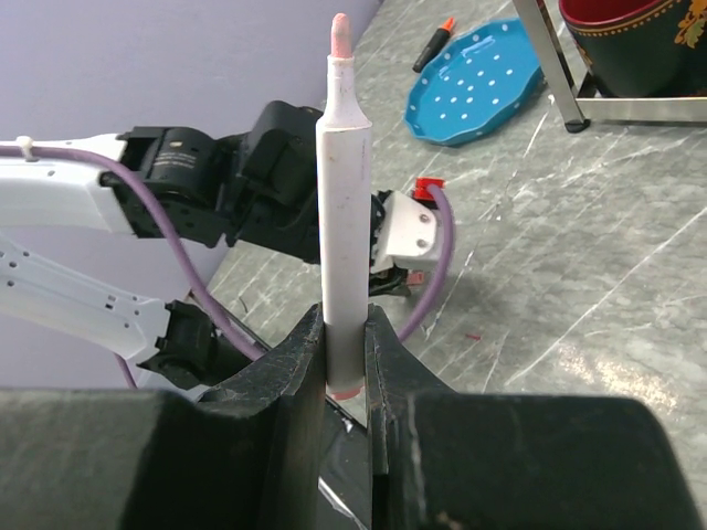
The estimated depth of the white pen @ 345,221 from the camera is 0.107 meters.
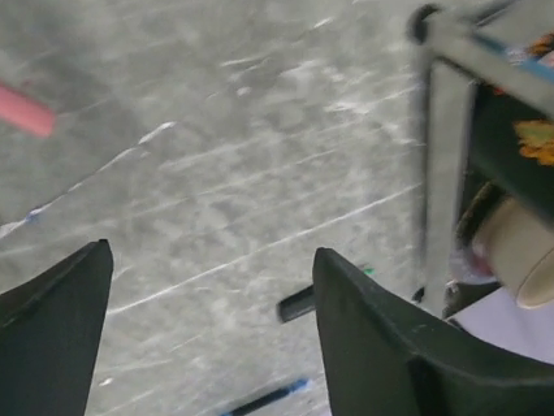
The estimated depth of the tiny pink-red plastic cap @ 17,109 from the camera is 0.202 meters.
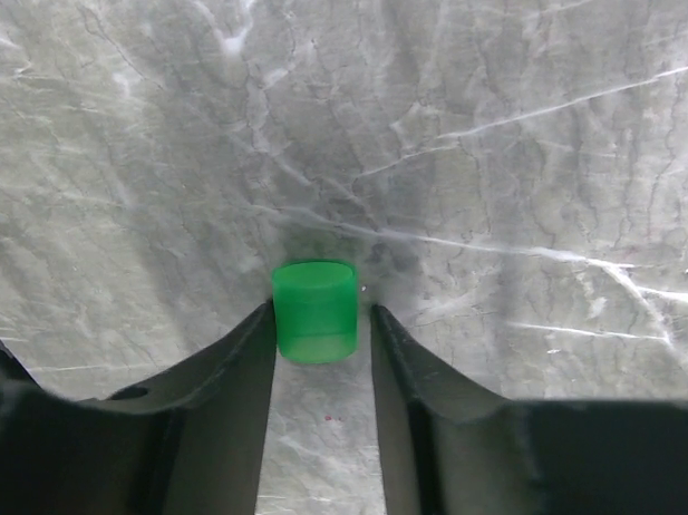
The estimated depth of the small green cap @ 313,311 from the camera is 0.133 meters.
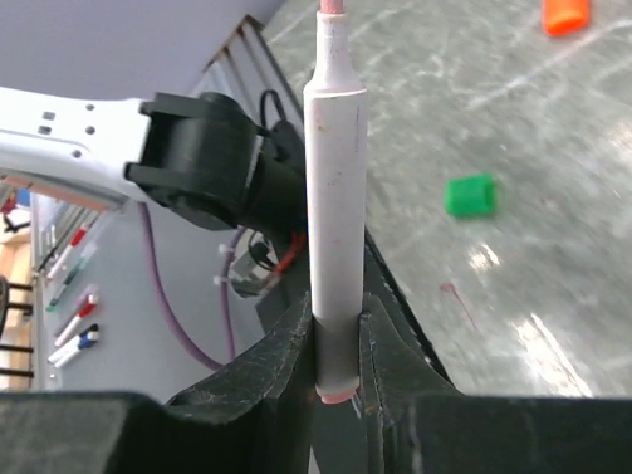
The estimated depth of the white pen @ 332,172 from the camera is 0.104 meters.
